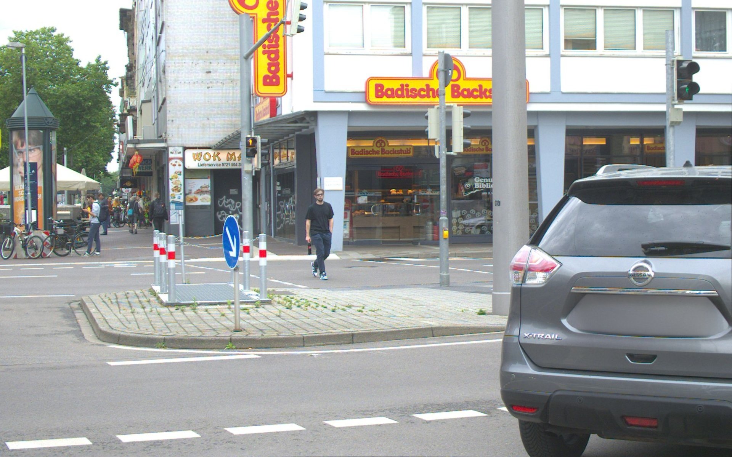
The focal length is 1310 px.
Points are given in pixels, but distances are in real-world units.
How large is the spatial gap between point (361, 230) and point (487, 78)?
734 cm

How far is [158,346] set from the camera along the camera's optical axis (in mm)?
14143

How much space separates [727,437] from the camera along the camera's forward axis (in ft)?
19.2

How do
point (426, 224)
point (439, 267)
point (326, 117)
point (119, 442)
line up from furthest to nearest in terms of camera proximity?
point (426, 224)
point (326, 117)
point (439, 267)
point (119, 442)

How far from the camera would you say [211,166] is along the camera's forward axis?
48.8m

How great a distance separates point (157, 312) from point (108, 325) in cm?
142

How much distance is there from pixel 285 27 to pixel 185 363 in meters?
25.1

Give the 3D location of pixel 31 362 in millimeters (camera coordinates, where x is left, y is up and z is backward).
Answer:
(3210, -1335, -12624)

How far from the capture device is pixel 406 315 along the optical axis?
1664 cm

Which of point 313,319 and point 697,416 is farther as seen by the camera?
point 313,319

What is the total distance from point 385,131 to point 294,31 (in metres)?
4.37

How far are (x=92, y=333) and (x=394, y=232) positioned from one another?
28.0m

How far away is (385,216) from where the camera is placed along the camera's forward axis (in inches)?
1710

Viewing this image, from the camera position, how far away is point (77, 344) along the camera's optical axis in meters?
14.6

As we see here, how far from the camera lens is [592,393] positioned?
20.5 feet

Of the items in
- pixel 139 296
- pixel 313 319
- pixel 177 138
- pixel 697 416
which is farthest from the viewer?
pixel 177 138

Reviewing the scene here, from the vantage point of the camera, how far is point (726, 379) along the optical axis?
5.90 m

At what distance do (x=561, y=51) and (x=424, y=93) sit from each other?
4.09 m

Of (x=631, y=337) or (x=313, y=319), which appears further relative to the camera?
(x=313, y=319)

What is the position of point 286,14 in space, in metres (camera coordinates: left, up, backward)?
(2.17, 5.84, -36.64)

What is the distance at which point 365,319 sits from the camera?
15.9m

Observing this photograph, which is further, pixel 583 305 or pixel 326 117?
pixel 326 117

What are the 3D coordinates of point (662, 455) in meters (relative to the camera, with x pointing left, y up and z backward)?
(-1.43, -1.10, -6.26)
